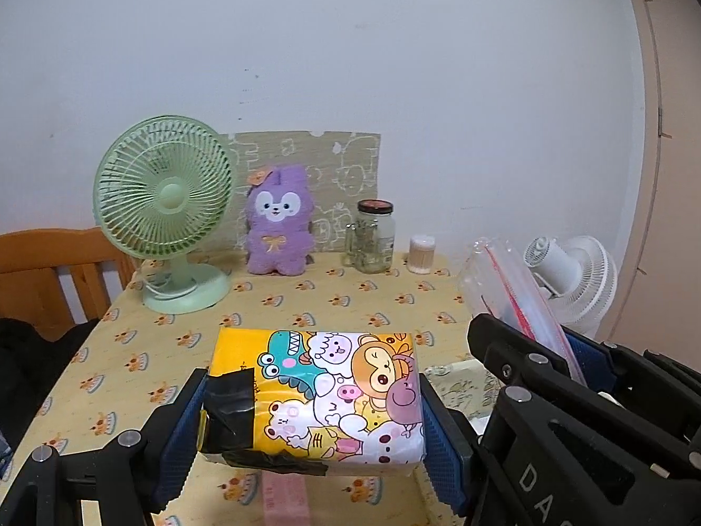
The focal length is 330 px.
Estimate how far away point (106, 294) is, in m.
0.757
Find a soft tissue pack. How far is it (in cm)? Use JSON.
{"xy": [330, 395], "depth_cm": 10.2}
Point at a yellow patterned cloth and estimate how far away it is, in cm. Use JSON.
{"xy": [356, 295], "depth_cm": 58.5}
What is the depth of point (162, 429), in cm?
7.8
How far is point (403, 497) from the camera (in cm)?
25.0
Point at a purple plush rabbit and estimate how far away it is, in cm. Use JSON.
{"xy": [278, 221], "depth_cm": 62.1}
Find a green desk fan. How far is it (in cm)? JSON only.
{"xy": [166, 211], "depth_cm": 41.3}
